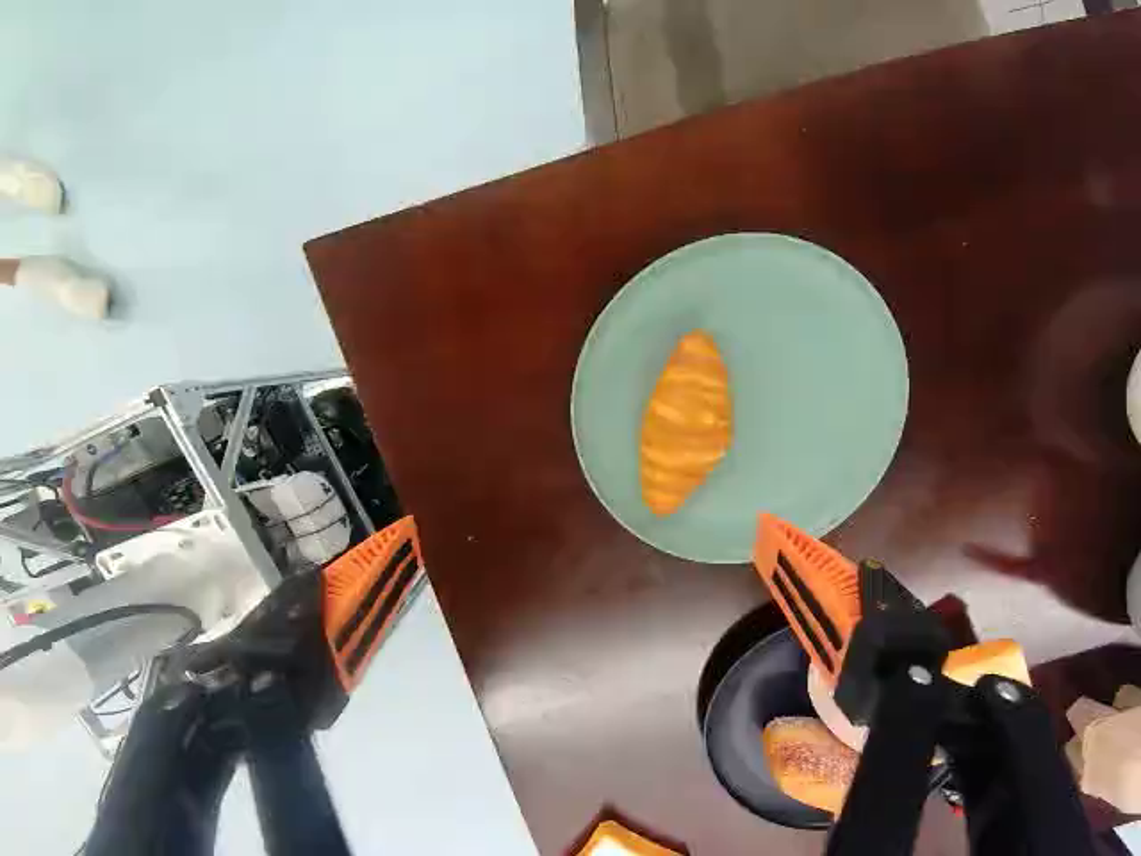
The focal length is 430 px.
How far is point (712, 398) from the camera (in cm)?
30.7
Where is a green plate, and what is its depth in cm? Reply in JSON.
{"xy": [812, 386], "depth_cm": 33.4}
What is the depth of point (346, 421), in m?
1.045
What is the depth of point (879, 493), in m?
0.360
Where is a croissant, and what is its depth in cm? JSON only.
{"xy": [687, 425], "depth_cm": 30.8}
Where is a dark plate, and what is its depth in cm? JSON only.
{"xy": [731, 723], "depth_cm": 41.4}
